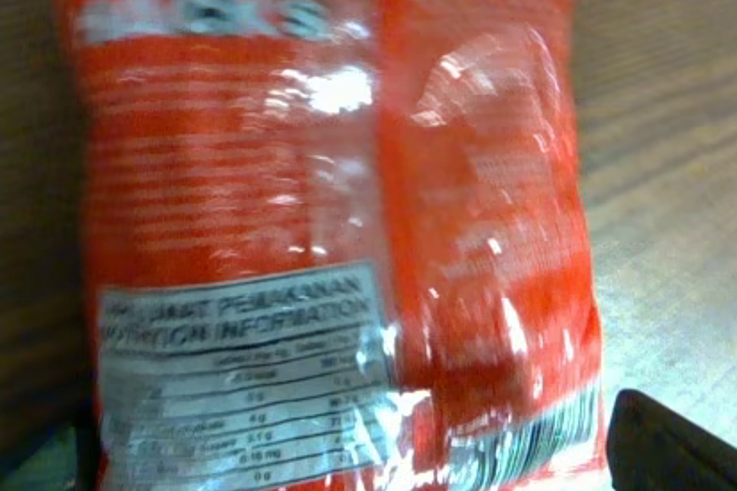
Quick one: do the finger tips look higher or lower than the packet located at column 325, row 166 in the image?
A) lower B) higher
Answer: A
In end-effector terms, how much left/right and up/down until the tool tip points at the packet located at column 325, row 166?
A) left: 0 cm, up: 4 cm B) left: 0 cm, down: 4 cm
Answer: A
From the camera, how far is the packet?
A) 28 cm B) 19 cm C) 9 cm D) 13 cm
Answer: C
